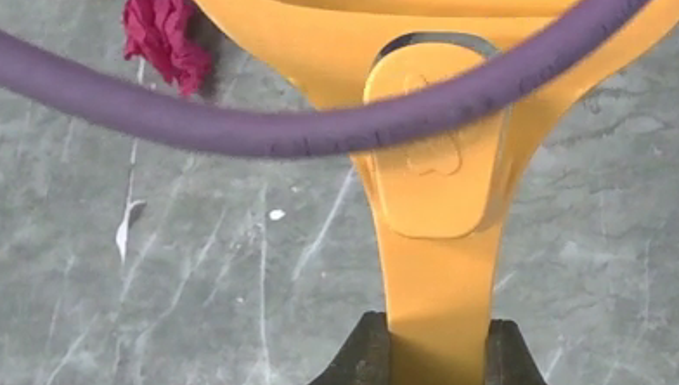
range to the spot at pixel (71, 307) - 16.6 inches.
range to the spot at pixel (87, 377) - 16.3 inches.
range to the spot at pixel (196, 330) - 15.4 inches.
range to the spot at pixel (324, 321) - 14.4 inches.
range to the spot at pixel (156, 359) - 15.7 inches.
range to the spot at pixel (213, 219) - 15.5 inches.
